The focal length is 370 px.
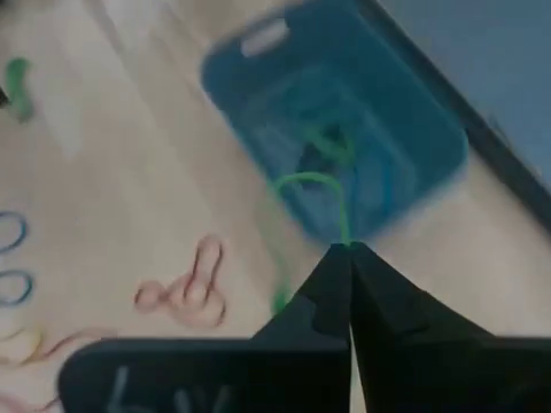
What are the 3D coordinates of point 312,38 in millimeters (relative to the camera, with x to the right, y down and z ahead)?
(36, -158, 347)

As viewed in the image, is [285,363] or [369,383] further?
[369,383]

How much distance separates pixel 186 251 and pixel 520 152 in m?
0.32

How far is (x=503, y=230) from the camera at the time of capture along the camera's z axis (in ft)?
1.05

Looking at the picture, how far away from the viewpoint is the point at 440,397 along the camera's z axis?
0.152 feet

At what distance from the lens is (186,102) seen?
384mm

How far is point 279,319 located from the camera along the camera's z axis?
2.55 inches

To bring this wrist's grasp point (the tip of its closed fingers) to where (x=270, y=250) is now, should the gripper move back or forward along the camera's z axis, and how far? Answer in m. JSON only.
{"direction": "forward", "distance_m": 0.226}

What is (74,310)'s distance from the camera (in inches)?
13.15

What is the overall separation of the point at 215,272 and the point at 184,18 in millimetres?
280

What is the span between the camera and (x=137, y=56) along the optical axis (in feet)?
1.33

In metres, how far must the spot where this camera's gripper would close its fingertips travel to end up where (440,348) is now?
0.06

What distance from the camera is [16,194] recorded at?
0.37 meters

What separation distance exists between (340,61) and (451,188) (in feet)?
0.54

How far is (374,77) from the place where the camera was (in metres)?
0.34

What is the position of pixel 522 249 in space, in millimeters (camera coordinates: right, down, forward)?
(221, 38, 315)

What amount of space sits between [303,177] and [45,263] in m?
0.25

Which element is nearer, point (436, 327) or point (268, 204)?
point (436, 327)

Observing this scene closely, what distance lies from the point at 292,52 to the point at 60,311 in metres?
0.31

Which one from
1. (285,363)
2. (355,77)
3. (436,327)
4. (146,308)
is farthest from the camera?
(355,77)

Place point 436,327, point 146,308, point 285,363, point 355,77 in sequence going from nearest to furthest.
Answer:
point 285,363 < point 436,327 < point 146,308 < point 355,77

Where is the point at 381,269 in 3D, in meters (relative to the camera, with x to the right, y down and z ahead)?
(0.025, 0.015, 0.085)

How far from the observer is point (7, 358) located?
0.33 metres

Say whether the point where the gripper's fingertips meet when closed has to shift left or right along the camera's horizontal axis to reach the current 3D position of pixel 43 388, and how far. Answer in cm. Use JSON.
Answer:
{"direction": "left", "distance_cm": 4.0}

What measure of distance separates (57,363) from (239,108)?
0.887ft

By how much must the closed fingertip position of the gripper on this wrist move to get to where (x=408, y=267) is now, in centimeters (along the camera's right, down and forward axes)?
(9.8, 3.6, 21.1)

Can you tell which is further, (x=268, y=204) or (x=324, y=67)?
(x=324, y=67)
